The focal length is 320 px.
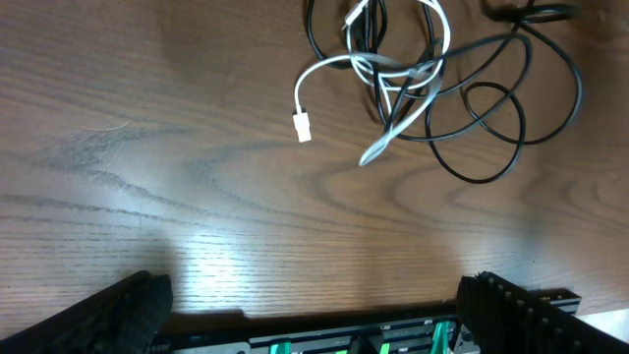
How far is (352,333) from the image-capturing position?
38.5 cm

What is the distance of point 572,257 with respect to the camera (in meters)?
0.56

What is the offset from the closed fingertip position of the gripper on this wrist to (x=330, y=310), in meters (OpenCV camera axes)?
(0.018, 0.127, 0.292)

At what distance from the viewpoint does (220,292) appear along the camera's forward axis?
0.33 m

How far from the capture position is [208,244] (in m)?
0.31

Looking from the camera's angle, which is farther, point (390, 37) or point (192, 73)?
point (390, 37)

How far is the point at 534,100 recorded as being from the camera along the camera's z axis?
419mm

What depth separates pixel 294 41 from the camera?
28.7 centimetres

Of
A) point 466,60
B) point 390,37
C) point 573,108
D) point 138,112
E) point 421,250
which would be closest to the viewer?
point 138,112

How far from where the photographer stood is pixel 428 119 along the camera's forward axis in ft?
1.19

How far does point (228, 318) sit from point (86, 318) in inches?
11.82

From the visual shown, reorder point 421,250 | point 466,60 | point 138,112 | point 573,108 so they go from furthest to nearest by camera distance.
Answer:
point 573,108 > point 421,250 > point 466,60 > point 138,112

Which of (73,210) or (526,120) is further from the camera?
(526,120)

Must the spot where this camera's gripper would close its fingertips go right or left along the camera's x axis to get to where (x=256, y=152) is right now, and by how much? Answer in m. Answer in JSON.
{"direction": "left", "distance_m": 0.056}

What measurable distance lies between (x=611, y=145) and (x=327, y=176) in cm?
50.2

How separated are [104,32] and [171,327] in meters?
0.27

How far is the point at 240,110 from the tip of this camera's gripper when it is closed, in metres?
0.22

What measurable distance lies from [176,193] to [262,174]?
7.9cm

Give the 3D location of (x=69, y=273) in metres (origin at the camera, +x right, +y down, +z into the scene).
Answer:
(-0.212, 0.082, 0.270)

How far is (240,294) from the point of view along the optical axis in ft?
1.10

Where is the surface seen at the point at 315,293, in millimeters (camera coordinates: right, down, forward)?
(-1, 135, 372)

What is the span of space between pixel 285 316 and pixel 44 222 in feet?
0.81

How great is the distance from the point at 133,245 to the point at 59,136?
10.6 cm

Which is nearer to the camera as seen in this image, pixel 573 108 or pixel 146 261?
pixel 146 261

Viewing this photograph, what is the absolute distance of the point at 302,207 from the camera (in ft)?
1.10

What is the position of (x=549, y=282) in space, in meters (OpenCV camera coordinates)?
(0.410, 0.184, 0.555)

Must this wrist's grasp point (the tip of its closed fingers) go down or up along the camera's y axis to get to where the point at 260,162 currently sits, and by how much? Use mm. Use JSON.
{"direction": "up", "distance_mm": 48}
